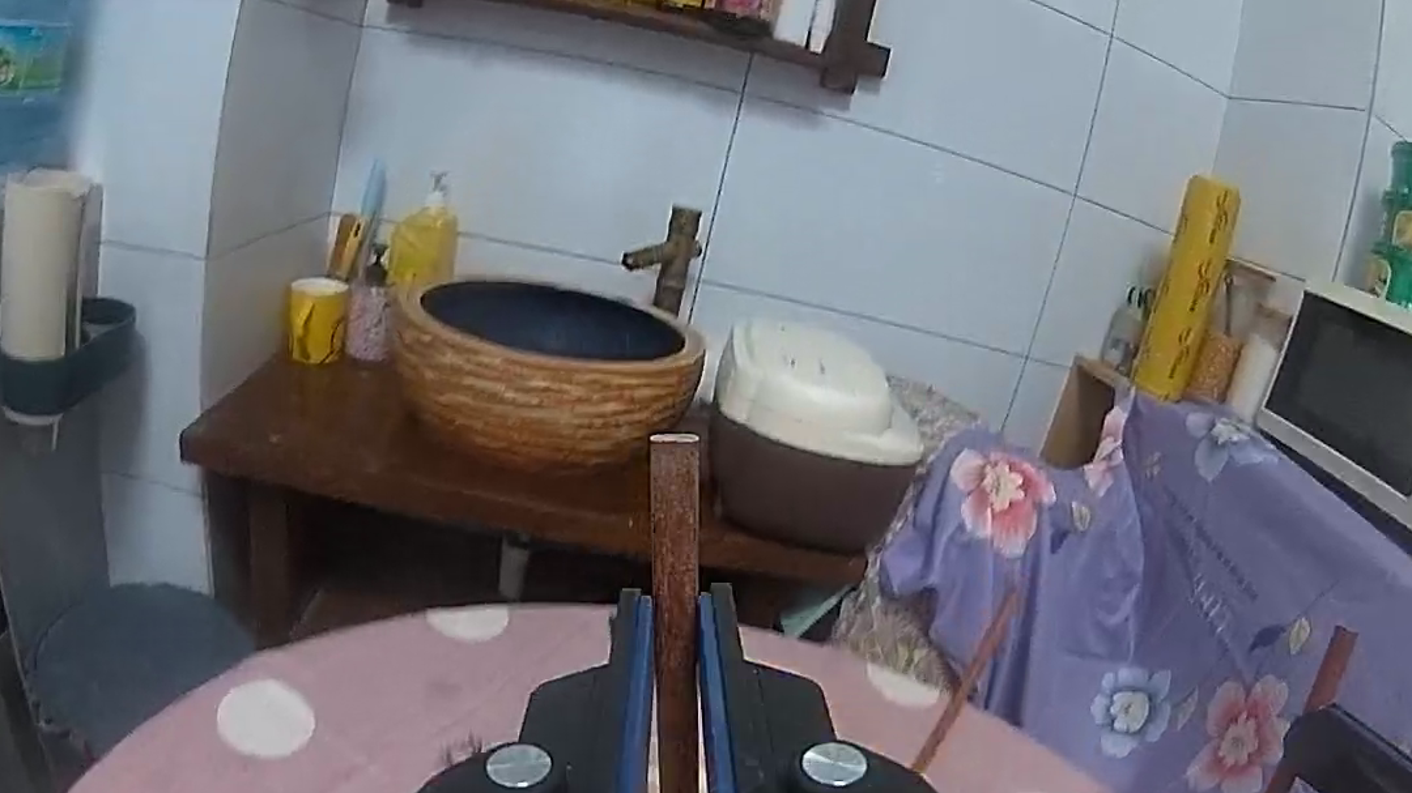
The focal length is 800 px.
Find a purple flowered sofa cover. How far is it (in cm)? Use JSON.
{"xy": [1186, 576], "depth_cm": 90.6}
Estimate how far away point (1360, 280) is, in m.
0.844
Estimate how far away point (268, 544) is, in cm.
84.7
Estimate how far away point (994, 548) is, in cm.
84.8
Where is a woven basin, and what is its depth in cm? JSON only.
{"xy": [518, 370], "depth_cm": 80.7}
